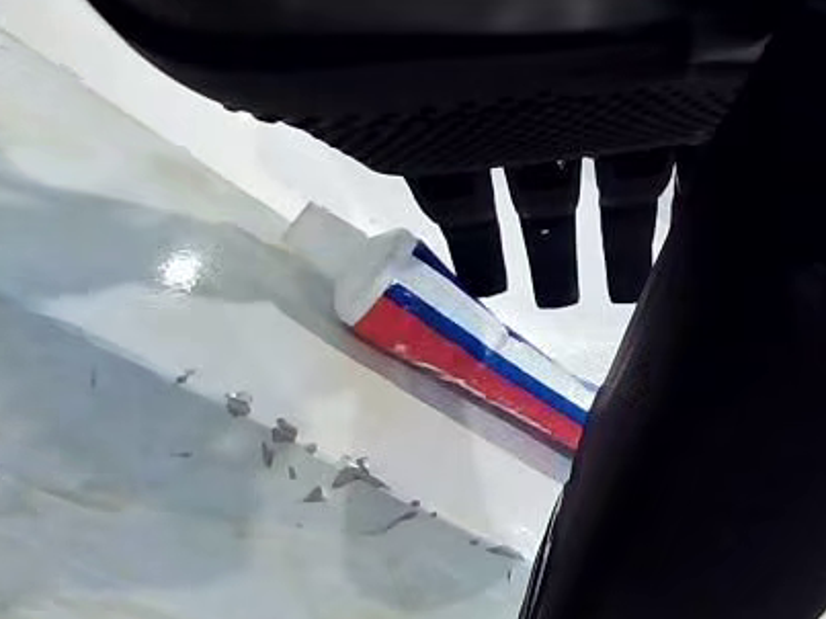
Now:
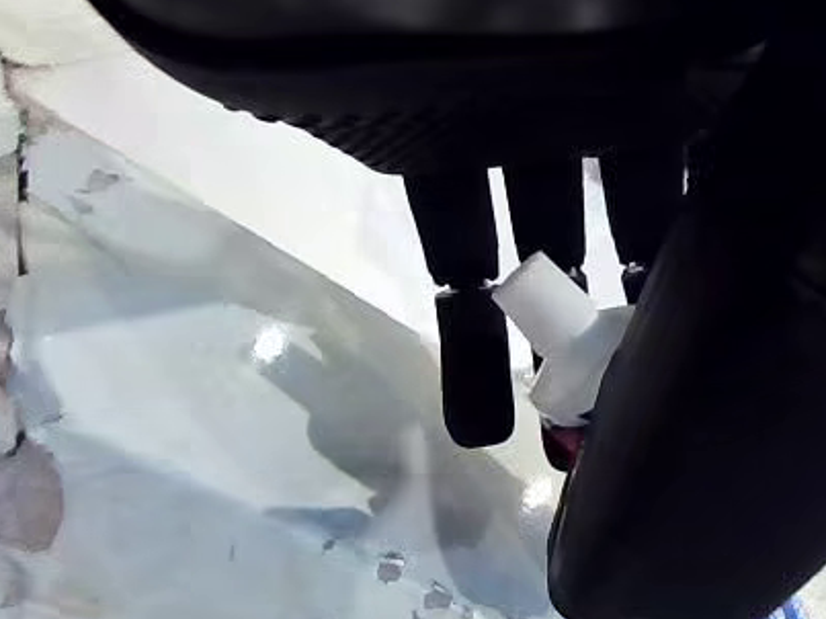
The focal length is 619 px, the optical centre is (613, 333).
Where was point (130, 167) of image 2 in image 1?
[10, 39]
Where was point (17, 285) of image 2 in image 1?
out of view
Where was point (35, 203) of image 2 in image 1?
out of view
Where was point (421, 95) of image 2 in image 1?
on the gripper
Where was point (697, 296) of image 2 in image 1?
on the gripper
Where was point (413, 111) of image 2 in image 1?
on the gripper
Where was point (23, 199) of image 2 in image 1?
out of view
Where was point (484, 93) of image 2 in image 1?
on the gripper
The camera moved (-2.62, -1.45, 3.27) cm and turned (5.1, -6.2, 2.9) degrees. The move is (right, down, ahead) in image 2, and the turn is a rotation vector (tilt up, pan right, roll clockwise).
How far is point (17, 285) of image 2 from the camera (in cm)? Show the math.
Match in image 1: out of view, so can't triangulate
Depth ≈ 12.9 cm
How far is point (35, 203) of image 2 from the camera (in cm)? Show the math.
Match in image 1: out of view, so can't triangulate
Depth ≈ 14.7 cm
